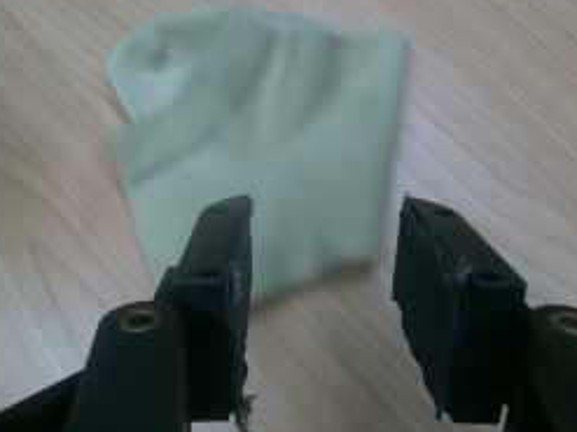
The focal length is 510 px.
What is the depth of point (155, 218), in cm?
16.4
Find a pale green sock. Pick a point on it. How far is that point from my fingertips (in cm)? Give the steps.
Where the fingertips would meet: at (314, 255), depth ≈ 11.2 cm
Pale green sock: at (260, 94), depth ≈ 15.7 cm
Forward = object depth - fingertip depth = 15.7 - 11.2 = 4.5 cm
Right of the fingertips ≈ -1.3 cm
Down from the fingertips ≈ -4.7 cm
Distance = √(forward² + right² + down²) = √(4.5² + (-1.3)² + (-4.7)²) = 6.6 cm
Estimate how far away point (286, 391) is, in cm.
14.7
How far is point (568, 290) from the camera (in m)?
0.151
